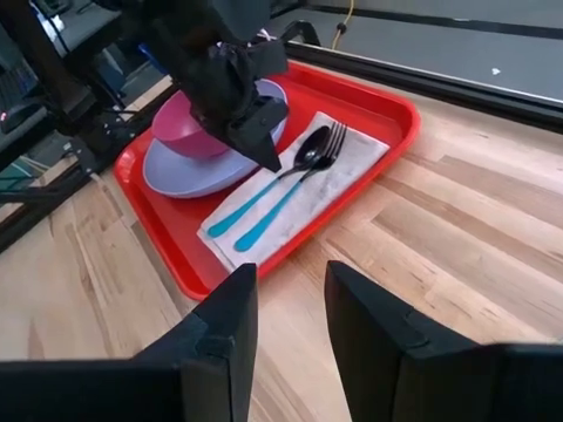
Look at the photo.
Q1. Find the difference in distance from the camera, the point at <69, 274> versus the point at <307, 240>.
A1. Estimated 0.127 m.

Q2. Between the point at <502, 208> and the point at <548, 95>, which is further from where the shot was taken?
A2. It would be the point at <548, 95>.

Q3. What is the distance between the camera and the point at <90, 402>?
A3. Somewhere near 0.035 m.

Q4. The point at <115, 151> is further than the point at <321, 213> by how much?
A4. by 0.291 m

